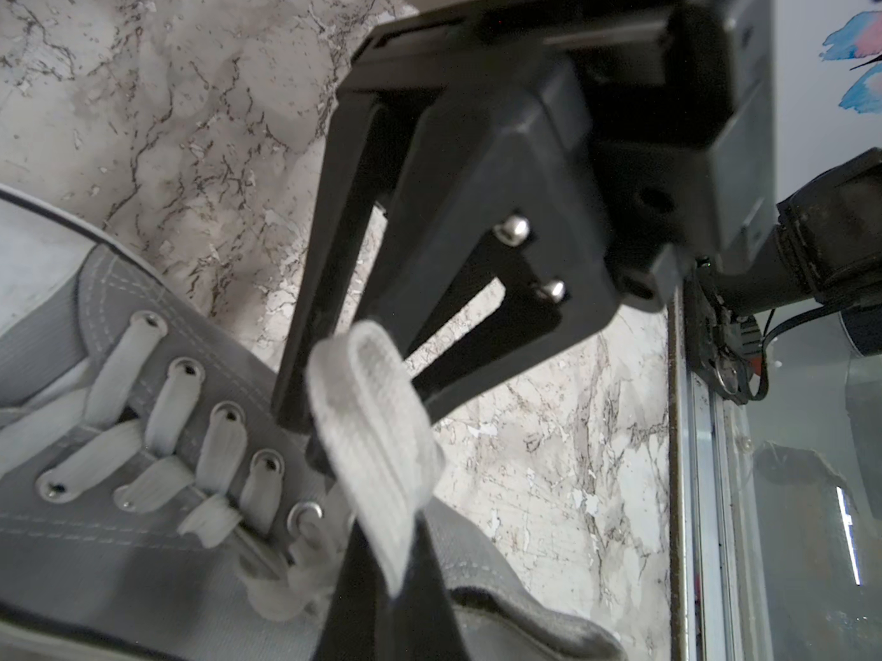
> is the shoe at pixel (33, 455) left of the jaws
Yes
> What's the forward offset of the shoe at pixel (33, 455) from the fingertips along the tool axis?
0.9 centimeters
